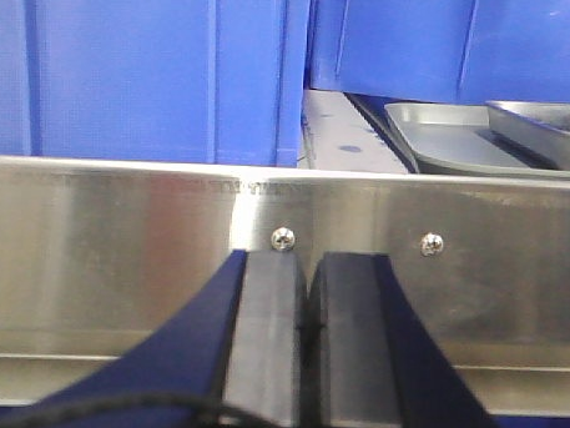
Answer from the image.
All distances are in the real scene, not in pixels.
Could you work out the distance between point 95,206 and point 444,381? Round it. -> Straight line: 17 cm.
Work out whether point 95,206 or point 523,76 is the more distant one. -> Probably point 523,76.
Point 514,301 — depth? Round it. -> Point 514,301 sits about 24 cm away.
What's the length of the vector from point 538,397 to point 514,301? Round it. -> Straight line: 4 cm.
